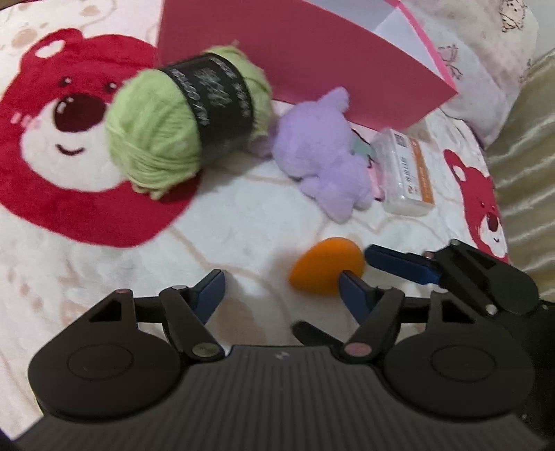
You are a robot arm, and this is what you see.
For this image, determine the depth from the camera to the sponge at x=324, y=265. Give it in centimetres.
16 centimetres.
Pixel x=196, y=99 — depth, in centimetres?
12 centimetres.
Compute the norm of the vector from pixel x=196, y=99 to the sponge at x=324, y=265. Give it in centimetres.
13 centimetres.
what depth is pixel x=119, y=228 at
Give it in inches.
5 inches.
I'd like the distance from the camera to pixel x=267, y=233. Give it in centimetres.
18 centimetres.
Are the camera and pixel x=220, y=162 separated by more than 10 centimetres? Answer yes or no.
Yes.
